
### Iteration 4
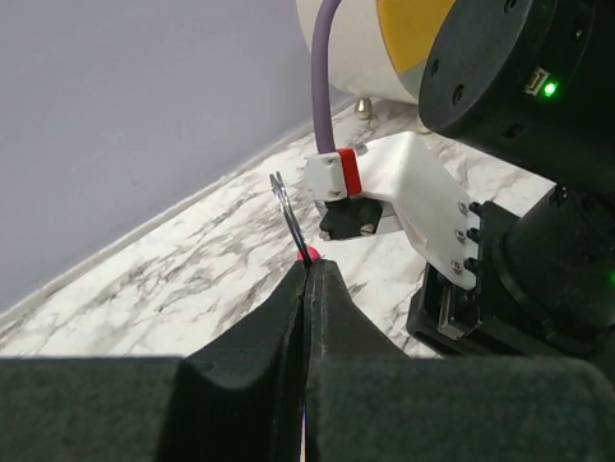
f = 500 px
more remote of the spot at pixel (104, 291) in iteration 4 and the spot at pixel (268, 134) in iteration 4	spot at pixel (268, 134) in iteration 4

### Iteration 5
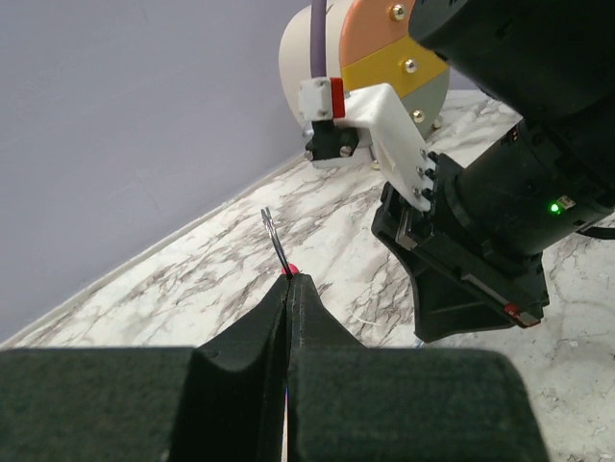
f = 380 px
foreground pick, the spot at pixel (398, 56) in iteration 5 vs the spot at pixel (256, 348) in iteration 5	spot at pixel (256, 348) in iteration 5
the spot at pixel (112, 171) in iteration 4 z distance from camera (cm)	66
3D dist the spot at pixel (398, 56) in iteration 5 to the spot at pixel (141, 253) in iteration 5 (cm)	53
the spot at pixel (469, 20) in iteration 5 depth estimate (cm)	11
